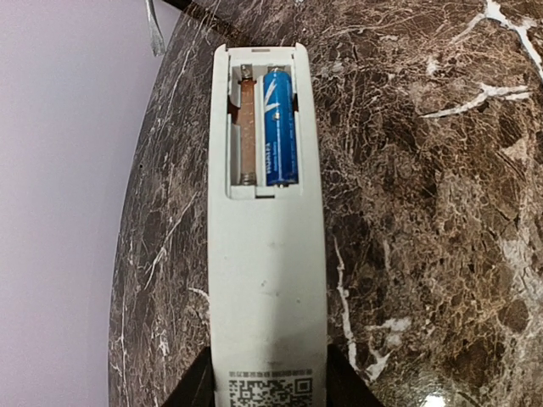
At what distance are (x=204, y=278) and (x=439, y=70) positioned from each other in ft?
0.879

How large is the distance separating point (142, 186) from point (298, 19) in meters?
0.353

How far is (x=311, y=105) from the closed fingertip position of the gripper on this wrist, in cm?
8.9

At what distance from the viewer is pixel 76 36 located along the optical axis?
0.470 metres

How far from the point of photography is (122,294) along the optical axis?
0.439 meters

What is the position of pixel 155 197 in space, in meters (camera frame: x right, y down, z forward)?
(-0.159, -0.010, 0.406)

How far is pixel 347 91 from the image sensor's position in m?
0.203

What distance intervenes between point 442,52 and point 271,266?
180mm

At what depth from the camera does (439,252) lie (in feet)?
0.445

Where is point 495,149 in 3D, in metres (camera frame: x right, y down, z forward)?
(0.125, -0.030, 0.121)

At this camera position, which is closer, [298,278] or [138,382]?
[298,278]

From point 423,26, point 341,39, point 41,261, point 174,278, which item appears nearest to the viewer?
point 423,26

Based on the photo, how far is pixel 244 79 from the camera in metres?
0.102

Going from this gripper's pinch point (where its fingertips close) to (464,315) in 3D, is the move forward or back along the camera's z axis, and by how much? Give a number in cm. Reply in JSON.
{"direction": "forward", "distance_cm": 2.5}

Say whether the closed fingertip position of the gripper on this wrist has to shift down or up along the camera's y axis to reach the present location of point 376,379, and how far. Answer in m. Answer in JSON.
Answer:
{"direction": "down", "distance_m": 0.048}

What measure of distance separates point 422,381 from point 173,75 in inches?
22.38

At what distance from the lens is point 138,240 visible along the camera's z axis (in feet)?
1.389

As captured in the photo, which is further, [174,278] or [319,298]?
[174,278]

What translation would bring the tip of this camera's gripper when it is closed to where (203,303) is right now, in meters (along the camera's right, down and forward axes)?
(-0.063, 0.044, 0.180)

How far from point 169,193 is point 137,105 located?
0.322 metres

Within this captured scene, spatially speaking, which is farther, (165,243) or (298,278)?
(165,243)

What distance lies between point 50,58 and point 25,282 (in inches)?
17.52

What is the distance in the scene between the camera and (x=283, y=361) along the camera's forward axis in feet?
0.252

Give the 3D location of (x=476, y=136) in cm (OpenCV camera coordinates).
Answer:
(11.9, -3.8, 13.0)

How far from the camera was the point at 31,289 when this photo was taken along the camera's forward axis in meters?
0.403

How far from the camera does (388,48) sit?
182mm

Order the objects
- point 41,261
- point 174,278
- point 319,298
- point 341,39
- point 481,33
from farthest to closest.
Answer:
point 41,261 → point 174,278 → point 341,39 → point 481,33 → point 319,298
